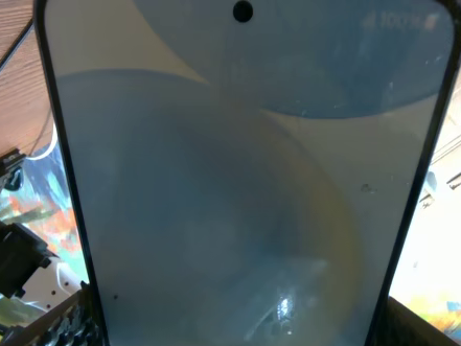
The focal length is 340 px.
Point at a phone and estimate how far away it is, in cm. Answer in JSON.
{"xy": [249, 110], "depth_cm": 6.6}
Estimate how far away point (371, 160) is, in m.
0.069
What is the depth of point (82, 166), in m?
0.072
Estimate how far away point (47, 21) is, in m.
0.061
